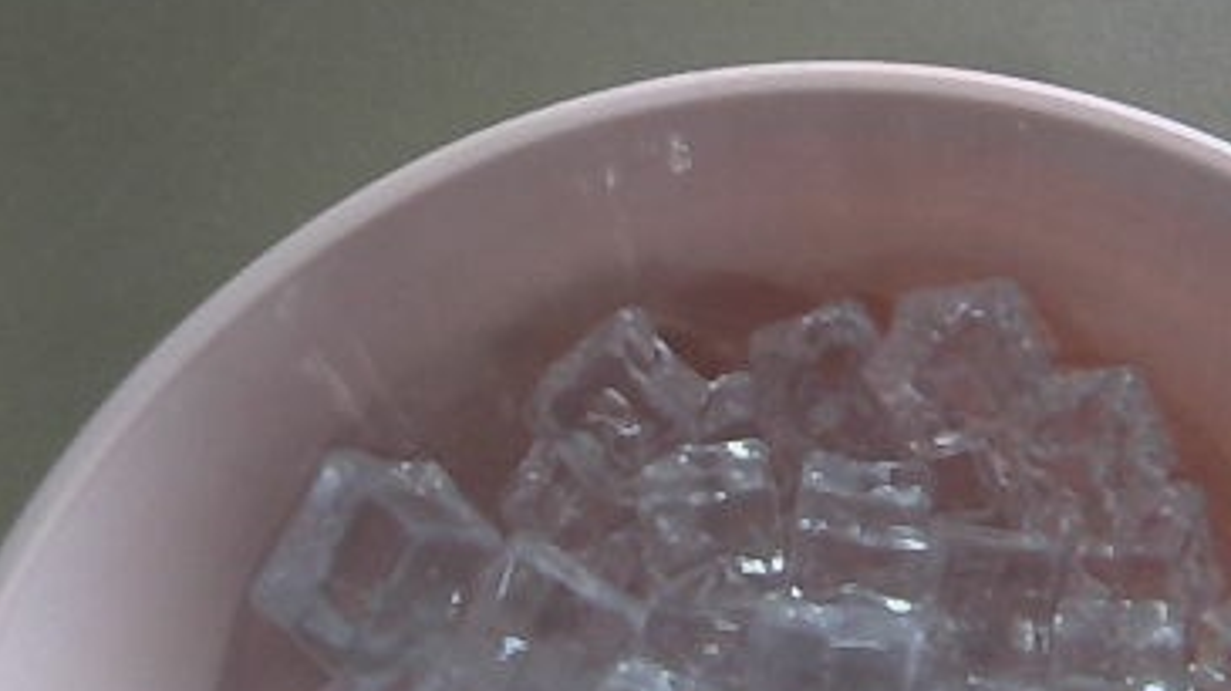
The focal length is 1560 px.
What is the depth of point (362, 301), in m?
0.184
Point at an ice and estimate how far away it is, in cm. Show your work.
Location: (382, 547)
Endpoints: (314, 657), (436, 467)
Apparent span = √((436 - 314)² + (657 - 467)²) = 226 px
Actual span ≈ 3.1 cm
Depth = focal length · actual span / apparent span = 1560 · 3.1 / 226 = 21.4 cm
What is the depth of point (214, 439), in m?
0.184
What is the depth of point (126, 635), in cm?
19.0
